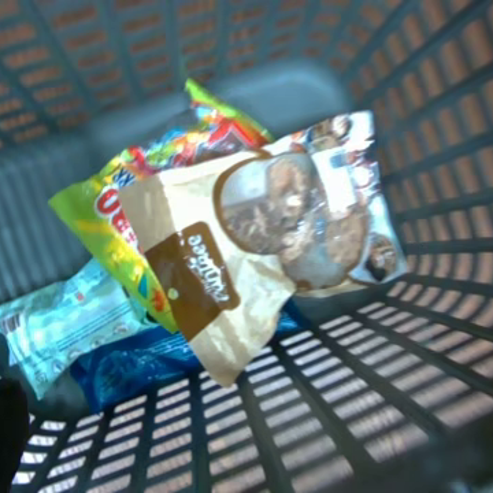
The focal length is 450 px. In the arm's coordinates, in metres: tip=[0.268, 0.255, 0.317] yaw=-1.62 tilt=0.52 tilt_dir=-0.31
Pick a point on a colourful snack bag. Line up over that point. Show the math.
Colourful snack bag: at (212, 130)
Spot straight below the gripper: (205, 306)
Error right in the image ≈ 0.004 m
Error up in the image ≈ 0.142 m
Image right, in the arm's axes = (cos(yaw), sin(yaw)) = (cos(-1.62), sin(-1.62)) = (-0.049, -0.999)
Image up, in the arm's axes = (-sin(yaw), cos(yaw)) = (0.999, -0.049)
Move = error right × image right + error up × image up = 0.004 × (-0.049, -0.999) + 0.142 × (0.999, -0.049) = (0.142, -0.011) m
Target = tip + move = (0.268, 0.255) + (0.142, -0.011) = (0.410, 0.244) m
Length of the move = √(0.142² + (-0.011)²) = 0.142 m
Already lined up (within 0.02 m)? 0.142 ≥ 0.02, so no
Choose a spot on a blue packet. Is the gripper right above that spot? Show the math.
Blue packet: at (151, 358)
Spot straight below the gripper: (205, 306)
Error right in the image ≈ -0.042 m
Error up in the image ≈ -0.044 m
Image right, in the arm's axes = (cos(yaw), sin(yaw)) = (cos(-1.62), sin(-1.62)) = (-0.049, -0.999)
Image up, in the arm's axes = (-sin(yaw), cos(yaw)) = (0.999, -0.049)
Move = error right × image right + error up × image up = -0.042 × (-0.049, -0.999) + (-0.044) × (0.999, -0.049) = (-0.042, 0.044) m
Target = tip + move = (0.268, 0.255) + (-0.042, 0.044) = (0.226, 0.299) m
Length of the move = √((-0.042)² + 0.044²) = 0.061 m
Lined up (within 0.02 m)? 0.061 ≥ 0.02, so no
